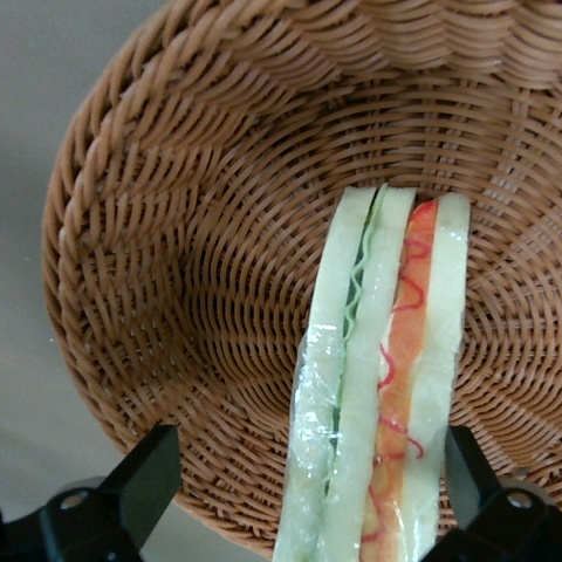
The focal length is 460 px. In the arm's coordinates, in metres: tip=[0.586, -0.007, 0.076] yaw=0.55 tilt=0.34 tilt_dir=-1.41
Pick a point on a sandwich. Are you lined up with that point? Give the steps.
Sandwich: pixel (309, 456)
Spot straight below the gripper: (316, 432)
Offset right in the image ≈ 0.002 m
Offset up in the image ≈ 0.007 m, after correcting for the viewing angle (in raw pixels, the point is below the landing spot)
Image right, in the arm's axes = (cos(yaw), sin(yaw)) = (cos(0.55), sin(0.55)) = (0.853, 0.523)
Image up, in the arm's axes = (-sin(yaw), cos(yaw)) = (-0.523, 0.853)
Move = offset right · image right + offset up · image up = 0.002 · (0.853, 0.523) + 0.007 · (-0.523, 0.853) = (-0.002, 0.007) m
Goal = tip + move = (0.586, -0.007) + (-0.002, 0.007) = (0.584, 0.000) m
Length of the move = √((-0.002)² + 0.007²) = 0.007 m
Lined up (within 0.02 m)? 0.007 < 0.02, so yes
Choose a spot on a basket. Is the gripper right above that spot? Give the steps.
Basket: pixel (183, 293)
Spot straight below the gripper: (316, 432)
Offset right in the image ≈ -0.078 m
Offset up in the image ≈ 0.017 m
Image right, in the arm's axes = (cos(yaw), sin(yaw)) = (cos(0.55), sin(0.55)) = (0.853, 0.523)
Image up, in the arm's axes = (-sin(yaw), cos(yaw)) = (-0.523, 0.853)
Move = offset right · image right + offset up · image up = -0.078 · (0.853, 0.523) + 0.017 · (-0.523, 0.853) = (-0.075, -0.026) m
Goal = tip + move = (0.586, -0.007) + (-0.075, -0.026) = (0.511, -0.033) m
Length of the move = √((-0.075)² + (-0.026)²) = 0.079 m
Lined up (within 0.02 m)? 0.079 ≥ 0.02, so no
